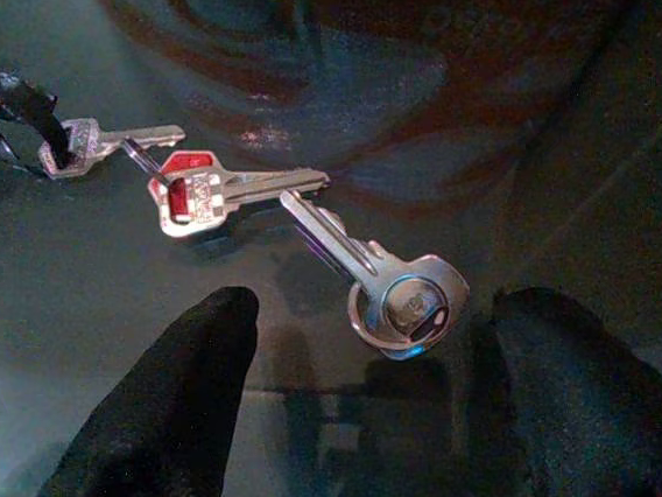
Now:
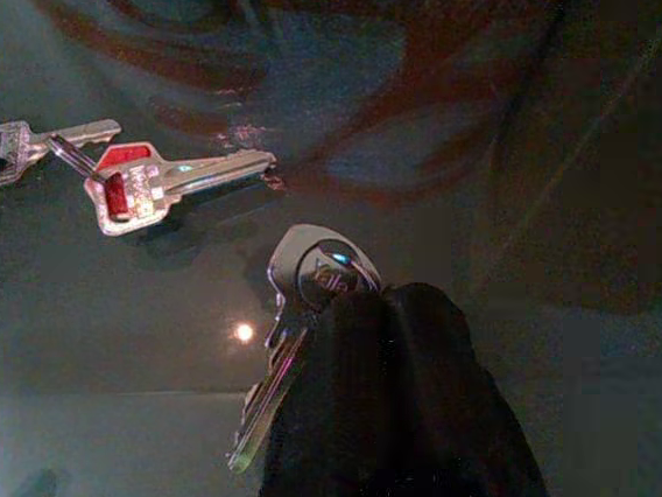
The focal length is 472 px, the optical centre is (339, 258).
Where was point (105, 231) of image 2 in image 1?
[166, 231]
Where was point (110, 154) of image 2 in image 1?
[174, 159]
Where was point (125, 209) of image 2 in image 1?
[186, 212]
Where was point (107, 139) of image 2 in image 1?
[171, 144]
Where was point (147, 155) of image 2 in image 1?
[209, 164]
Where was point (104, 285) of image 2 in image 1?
[158, 279]
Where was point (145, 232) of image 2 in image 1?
[201, 234]
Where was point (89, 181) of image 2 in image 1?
[153, 182]
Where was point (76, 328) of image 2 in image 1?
[130, 317]
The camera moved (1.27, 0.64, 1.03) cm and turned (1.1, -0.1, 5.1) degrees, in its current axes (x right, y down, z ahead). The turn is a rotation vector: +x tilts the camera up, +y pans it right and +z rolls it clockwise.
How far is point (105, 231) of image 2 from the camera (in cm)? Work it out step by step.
Match in image 1: (166, 231)
Lens distortion: small
Without the rotation = (166, 231) rotated by (-1.1, 0.1, -5.1) degrees = (166, 256)
Shift in x = 166 − 105 = 61 px
Pixels from centre = 166 − 339 = -173 px
Depth = (focal length × move right − pixels from centre × move ahead) / shift = (472 × 1.27 − (-173) × 1.03) / 61 = (599.44 − (-178.19)) / 61 = 777.63 / 61 = 12.7 cm
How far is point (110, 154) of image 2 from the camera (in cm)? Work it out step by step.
Match in image 1: (174, 159)
Lens distortion: small
Without the rotation = (174, 159) rotated by (-1.1, 0.1, -5.1) degrees = (168, 183)
Shift in x = 168 − 110 = 58 px
Pixels from centre = 168 − 339 = -171 px
Depth = (focal length × move right − pixels from centre × move ahead) / shift = (472 × 1.27 − (-171) × 1.03) / 58 = (599.44 − (-176.13)) / 58 = 775.57 / 58 = 13.4 cm
